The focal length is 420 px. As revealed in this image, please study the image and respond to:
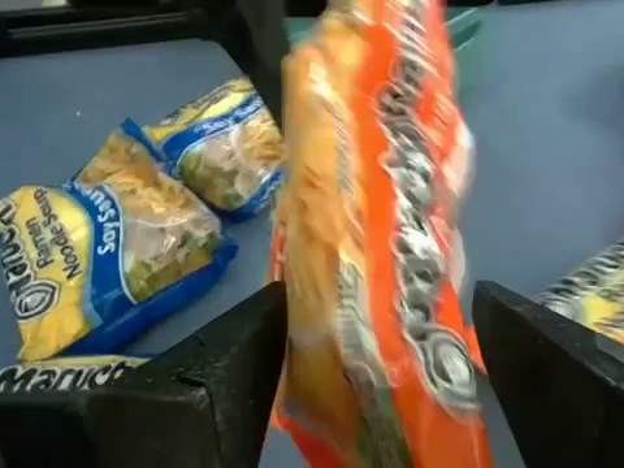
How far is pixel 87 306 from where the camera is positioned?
0.684 feet

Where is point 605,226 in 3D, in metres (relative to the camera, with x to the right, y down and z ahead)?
(0.175, -0.004, 0.238)

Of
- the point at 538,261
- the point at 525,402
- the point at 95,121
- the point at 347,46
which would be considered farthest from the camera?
the point at 95,121

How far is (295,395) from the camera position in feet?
0.300

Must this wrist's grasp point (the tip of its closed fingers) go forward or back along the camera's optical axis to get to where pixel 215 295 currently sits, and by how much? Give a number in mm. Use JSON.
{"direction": "forward", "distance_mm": 129}

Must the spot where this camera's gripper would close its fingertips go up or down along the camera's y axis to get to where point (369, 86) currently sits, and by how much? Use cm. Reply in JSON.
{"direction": "up", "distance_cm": 5.2}

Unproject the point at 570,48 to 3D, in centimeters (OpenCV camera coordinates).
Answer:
(24.2, -17.4, 37.6)

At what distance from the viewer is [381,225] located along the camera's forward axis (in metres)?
0.085

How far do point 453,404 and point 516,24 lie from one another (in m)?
0.460

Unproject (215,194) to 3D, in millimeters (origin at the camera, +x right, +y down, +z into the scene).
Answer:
(-57, -24, 263)

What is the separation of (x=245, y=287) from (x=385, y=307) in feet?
0.551

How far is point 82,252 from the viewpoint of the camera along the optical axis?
0.745 feet

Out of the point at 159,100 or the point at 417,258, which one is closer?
the point at 417,258

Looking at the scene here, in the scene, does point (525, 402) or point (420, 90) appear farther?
point (420, 90)

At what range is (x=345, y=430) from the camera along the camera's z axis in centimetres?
8.2

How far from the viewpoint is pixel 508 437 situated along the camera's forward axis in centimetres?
17.3

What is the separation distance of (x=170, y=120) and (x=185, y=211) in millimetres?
91

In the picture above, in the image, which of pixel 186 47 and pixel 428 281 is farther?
pixel 186 47

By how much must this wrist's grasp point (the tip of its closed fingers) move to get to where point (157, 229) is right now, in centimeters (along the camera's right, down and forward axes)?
(-10.0, -2.1, 12.2)

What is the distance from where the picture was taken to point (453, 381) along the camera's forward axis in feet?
0.249

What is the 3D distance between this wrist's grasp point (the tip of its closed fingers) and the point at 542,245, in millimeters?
170

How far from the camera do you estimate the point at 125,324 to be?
215mm

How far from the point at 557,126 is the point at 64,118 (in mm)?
392

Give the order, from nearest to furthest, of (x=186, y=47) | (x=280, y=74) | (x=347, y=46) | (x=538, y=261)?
(x=347, y=46) < (x=280, y=74) < (x=538, y=261) < (x=186, y=47)

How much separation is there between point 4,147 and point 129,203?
0.595ft

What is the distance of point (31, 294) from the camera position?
21.4 cm

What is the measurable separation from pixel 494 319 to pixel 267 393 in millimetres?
51
